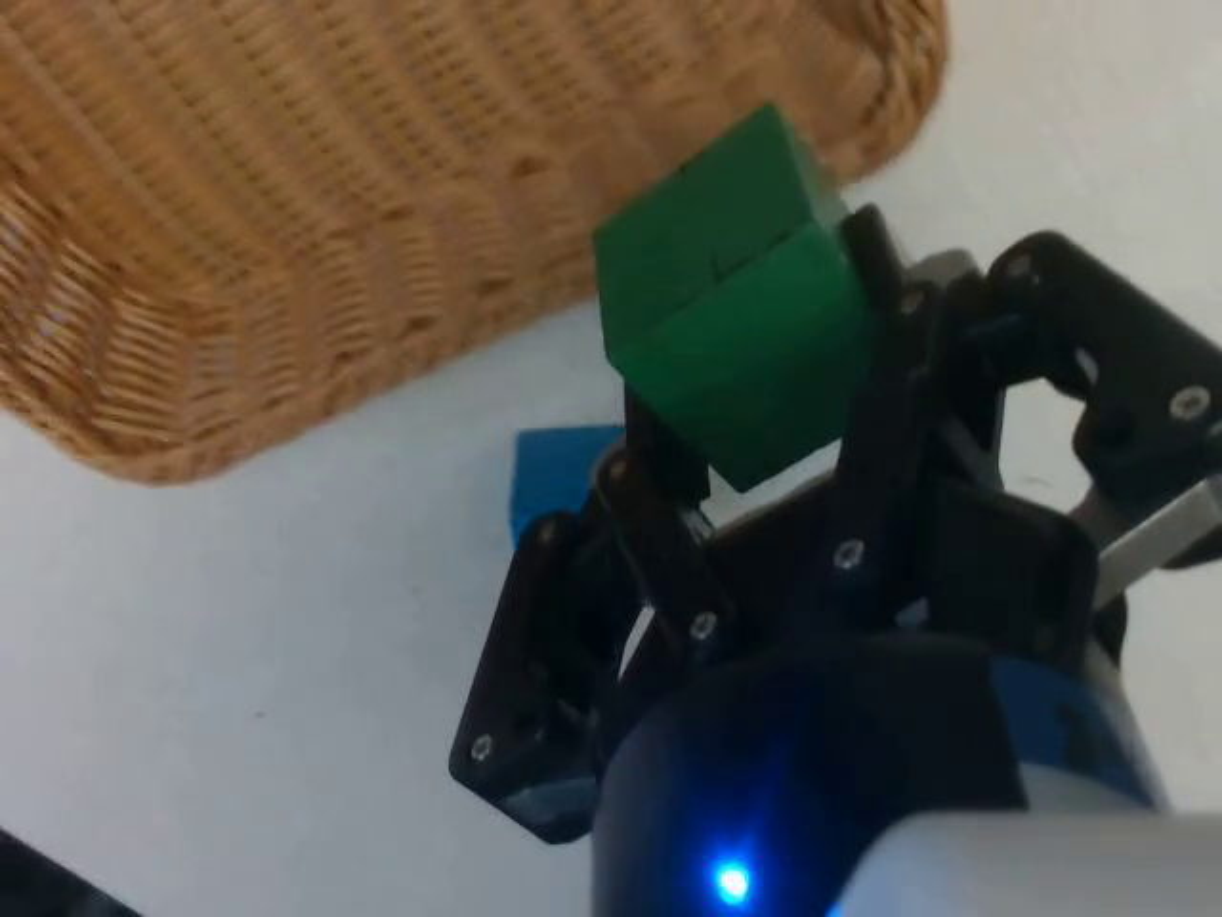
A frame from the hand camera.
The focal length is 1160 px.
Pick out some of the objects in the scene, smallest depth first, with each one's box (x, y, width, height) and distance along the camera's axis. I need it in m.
- wicker basket: [0, 0, 947, 481]; 0.375 m
- blue block: [510, 426, 114, 118]; 0.423 m

